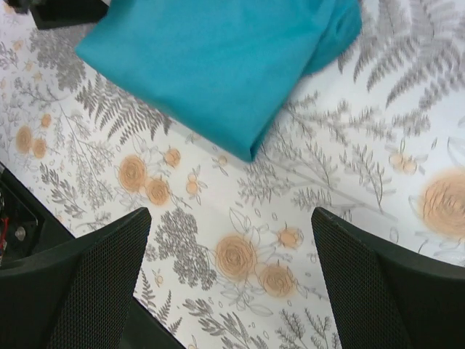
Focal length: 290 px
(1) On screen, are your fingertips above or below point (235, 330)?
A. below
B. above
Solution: B
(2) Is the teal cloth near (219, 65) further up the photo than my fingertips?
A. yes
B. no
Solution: A
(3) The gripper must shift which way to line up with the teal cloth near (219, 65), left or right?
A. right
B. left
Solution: B
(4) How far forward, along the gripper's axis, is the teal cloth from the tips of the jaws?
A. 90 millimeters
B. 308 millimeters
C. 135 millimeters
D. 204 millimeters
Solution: C
